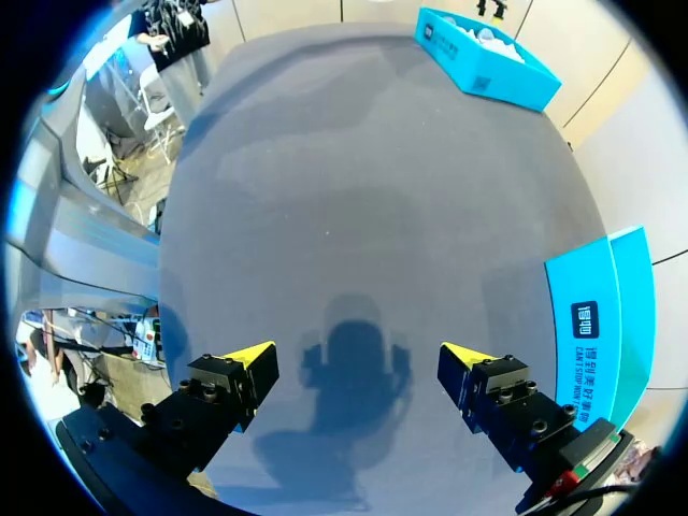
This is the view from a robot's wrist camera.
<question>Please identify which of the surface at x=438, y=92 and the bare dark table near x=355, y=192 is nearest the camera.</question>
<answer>The bare dark table near x=355, y=192</answer>
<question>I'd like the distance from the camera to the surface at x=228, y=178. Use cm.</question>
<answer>Approximately 30.8 centimeters</answer>
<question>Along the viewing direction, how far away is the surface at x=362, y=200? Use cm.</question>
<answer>Approximately 30.0 centimeters</answer>
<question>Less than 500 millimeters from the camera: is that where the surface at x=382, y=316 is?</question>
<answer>Yes</answer>
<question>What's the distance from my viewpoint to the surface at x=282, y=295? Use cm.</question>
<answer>Approximately 27.1 centimeters</answer>
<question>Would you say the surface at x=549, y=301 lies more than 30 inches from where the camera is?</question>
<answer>No</answer>
